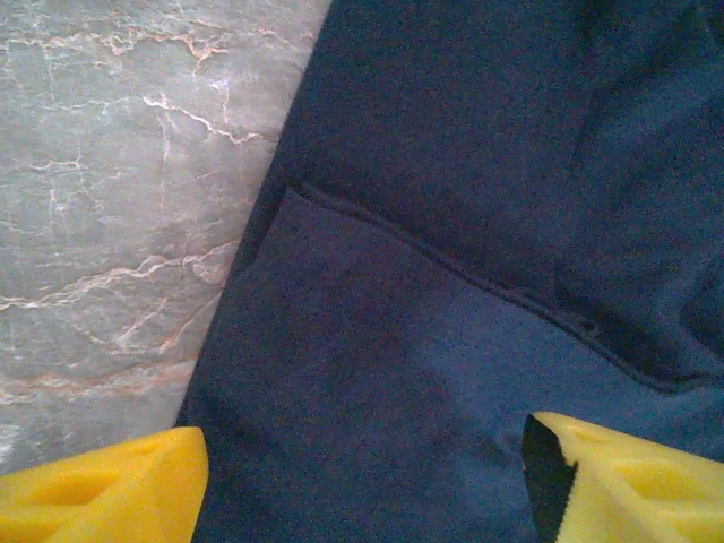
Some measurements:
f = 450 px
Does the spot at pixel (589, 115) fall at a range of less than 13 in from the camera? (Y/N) Y.
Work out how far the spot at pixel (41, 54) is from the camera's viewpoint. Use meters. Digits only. 0.126
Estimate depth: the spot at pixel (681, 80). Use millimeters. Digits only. 175
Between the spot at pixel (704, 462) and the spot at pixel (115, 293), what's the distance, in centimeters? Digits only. 15.5
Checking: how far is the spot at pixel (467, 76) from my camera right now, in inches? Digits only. 6.2
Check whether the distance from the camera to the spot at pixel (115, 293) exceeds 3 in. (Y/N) Y.
